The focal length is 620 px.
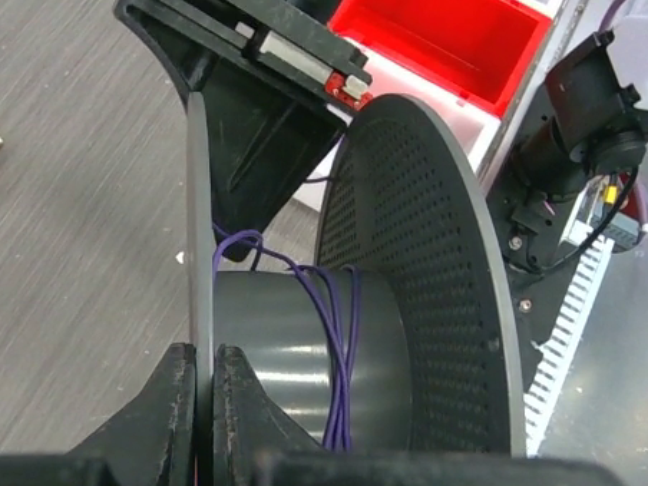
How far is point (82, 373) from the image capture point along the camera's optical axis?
446mm

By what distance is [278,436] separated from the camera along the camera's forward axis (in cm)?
8.6

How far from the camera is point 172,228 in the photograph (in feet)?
1.666

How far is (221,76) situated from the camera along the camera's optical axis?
0.241 m

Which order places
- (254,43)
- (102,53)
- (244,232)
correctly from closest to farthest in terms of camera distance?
(254,43) → (244,232) → (102,53)

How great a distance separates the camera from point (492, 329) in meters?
0.139

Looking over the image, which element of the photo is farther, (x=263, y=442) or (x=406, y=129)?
(x=406, y=129)

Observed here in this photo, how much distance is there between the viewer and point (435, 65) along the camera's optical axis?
24.56 inches

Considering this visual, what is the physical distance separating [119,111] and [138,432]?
501mm

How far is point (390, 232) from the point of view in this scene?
0.649ft

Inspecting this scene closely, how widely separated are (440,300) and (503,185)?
44.5cm

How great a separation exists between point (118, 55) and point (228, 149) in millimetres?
362

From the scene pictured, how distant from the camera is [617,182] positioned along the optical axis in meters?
0.632

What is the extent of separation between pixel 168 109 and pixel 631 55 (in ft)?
1.154

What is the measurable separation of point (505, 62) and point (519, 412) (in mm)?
527

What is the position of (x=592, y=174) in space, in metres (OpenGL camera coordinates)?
(0.199, 0.051, -0.513)

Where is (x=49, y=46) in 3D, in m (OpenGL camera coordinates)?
(-0.251, 0.182, -0.544)

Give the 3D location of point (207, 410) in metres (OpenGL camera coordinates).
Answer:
(-0.018, -0.026, -0.095)

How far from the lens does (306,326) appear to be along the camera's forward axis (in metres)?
0.177

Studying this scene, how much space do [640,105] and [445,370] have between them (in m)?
0.370

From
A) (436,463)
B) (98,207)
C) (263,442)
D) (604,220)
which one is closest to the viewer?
(436,463)

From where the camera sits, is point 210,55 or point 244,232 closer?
point 210,55
